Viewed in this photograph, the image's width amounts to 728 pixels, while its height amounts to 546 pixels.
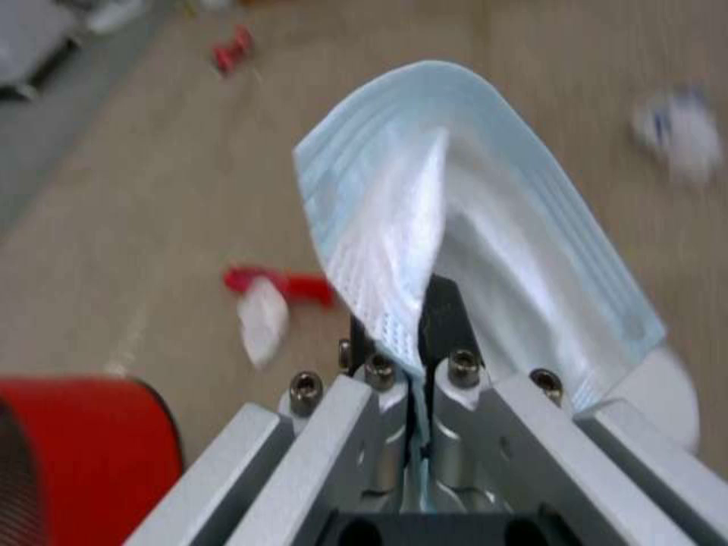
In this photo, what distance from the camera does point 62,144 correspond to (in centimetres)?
104.9

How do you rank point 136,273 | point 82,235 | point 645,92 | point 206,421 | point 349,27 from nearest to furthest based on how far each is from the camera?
point 206,421 < point 645,92 < point 136,273 < point 82,235 < point 349,27

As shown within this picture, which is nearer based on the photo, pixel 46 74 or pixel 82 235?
pixel 82 235

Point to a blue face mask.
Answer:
(454, 227)

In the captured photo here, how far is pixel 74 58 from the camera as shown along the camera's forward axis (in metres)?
1.349

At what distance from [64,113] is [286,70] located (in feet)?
2.516

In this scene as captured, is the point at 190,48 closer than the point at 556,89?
No

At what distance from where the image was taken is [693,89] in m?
0.609

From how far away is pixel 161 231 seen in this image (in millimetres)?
760

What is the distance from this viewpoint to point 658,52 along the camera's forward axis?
2.200 feet

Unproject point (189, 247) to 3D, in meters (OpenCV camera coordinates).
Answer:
(-0.343, -0.036, 0.717)

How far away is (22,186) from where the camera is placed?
985mm

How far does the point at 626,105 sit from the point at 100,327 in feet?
3.203

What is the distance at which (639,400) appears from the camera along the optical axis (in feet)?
1.293

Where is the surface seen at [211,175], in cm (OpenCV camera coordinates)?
(-34.0, -16.0, 81.0)

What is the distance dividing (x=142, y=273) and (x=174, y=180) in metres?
0.201

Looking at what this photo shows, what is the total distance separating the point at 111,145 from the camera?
0.980 meters

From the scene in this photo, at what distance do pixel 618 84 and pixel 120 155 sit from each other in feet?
3.676
